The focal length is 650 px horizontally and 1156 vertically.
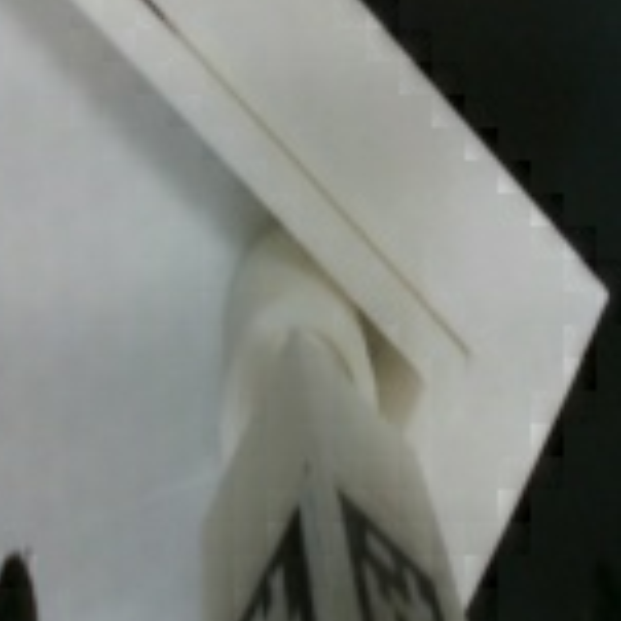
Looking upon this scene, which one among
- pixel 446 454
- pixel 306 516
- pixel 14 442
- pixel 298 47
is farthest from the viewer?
pixel 14 442

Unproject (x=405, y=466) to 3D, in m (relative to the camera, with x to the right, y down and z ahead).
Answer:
(0.017, 0.016, 0.119)

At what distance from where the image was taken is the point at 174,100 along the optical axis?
0.12 m

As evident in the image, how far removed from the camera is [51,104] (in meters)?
0.15

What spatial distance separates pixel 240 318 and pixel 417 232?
0.04m

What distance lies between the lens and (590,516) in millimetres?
182

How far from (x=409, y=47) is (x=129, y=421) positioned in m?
0.09

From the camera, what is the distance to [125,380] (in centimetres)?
16.2

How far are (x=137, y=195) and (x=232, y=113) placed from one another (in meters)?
0.04

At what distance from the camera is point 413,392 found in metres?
0.14

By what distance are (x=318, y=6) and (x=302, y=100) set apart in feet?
0.03

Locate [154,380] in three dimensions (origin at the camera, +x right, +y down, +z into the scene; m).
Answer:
(-0.040, 0.010, 0.163)

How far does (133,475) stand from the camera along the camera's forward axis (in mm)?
168

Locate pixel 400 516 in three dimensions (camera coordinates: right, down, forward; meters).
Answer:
(0.015, 0.019, 0.108)

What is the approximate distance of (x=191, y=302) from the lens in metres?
0.16

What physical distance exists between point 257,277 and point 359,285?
25 millimetres

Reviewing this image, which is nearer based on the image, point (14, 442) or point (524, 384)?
point (524, 384)

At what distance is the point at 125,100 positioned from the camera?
148mm

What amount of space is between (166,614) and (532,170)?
0.378 feet

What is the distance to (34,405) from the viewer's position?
0.529 feet

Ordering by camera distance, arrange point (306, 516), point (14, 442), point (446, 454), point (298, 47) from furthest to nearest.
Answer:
point (14, 442) > point (446, 454) > point (298, 47) > point (306, 516)

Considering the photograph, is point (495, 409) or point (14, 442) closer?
point (495, 409)

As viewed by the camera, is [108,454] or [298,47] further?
[108,454]
